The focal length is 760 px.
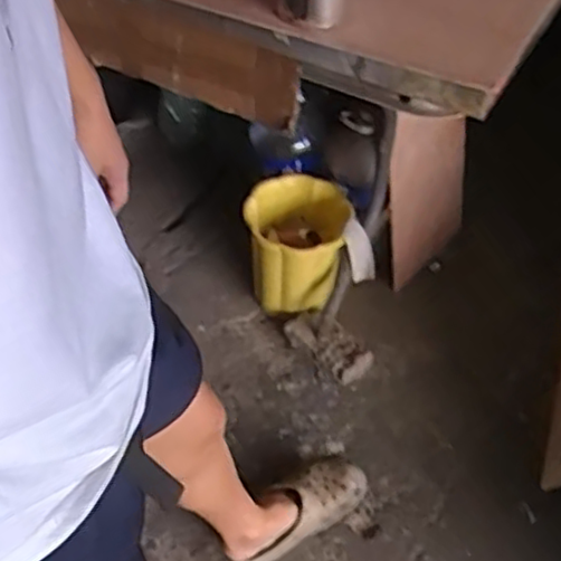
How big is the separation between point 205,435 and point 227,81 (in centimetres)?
56.2

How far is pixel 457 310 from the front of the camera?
5.596 ft

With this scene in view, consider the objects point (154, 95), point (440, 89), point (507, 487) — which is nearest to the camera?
point (440, 89)

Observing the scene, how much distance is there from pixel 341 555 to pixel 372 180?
68.1 centimetres

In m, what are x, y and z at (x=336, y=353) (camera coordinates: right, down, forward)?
(0.110, 0.142, 1.488)

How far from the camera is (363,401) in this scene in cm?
148.3

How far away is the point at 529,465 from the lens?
1.39 m

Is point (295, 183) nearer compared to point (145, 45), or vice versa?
point (145, 45)

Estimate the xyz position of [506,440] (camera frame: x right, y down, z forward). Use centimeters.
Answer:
(42.3, 29.9, 144.1)

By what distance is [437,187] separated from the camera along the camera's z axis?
1650 mm

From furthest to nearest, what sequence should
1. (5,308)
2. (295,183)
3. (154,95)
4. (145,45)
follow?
1. (154,95)
2. (295,183)
3. (145,45)
4. (5,308)

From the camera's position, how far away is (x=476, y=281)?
176.9 centimetres

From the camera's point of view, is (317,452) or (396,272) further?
(396,272)

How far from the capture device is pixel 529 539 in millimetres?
1294

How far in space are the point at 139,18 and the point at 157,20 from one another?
35 millimetres

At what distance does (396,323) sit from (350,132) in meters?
0.43

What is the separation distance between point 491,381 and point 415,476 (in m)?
0.30

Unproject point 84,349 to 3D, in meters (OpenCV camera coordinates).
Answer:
(-0.118, 0.041, 0.457)

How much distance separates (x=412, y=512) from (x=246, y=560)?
305 millimetres

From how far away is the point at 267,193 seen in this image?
1.55 meters

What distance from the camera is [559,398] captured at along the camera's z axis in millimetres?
1509

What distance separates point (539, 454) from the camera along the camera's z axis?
1400mm

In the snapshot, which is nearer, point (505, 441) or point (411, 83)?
point (411, 83)
